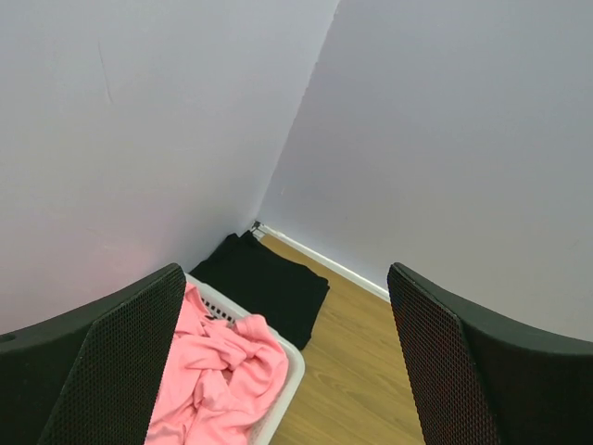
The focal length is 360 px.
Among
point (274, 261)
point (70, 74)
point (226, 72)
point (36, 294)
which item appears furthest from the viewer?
point (274, 261)

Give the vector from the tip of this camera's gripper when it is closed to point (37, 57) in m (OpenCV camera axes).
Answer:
(-0.169, -0.130, 0.091)

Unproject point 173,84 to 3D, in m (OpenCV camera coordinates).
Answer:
(-0.131, -0.149, 0.377)

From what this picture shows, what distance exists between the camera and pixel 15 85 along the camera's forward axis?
0.779 feet

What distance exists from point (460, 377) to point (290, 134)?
31.24 inches

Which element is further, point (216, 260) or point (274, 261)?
point (274, 261)

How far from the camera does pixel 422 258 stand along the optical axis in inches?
33.95

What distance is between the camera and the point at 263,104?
24.13 inches

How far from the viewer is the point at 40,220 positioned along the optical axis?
315 mm

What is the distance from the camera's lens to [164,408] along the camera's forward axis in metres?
0.387

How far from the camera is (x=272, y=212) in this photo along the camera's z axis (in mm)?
945

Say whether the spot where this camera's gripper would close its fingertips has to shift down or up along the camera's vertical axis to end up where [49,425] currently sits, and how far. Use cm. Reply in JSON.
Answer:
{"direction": "down", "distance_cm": 2.3}

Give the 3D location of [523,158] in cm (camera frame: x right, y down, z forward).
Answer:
(43.4, -13.3, 69.7)

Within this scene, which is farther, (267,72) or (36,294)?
(267,72)

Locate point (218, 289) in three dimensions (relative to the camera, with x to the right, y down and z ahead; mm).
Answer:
(-153, 117, 685)

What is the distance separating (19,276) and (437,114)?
707 millimetres

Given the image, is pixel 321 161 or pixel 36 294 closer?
pixel 36 294

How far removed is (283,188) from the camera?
90.3 cm

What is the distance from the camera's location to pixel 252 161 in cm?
71.1

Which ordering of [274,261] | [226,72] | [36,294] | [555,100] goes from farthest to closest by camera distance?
[274,261] → [555,100] → [226,72] → [36,294]

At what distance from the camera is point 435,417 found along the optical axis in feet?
0.328

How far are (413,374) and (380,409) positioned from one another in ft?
1.953

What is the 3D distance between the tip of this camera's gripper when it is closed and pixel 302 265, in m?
0.704

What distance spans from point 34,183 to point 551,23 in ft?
2.497

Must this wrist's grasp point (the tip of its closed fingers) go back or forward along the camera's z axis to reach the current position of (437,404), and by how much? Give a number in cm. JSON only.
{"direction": "back", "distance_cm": 5.0}

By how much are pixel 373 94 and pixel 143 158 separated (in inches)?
19.97

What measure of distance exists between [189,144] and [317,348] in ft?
1.456
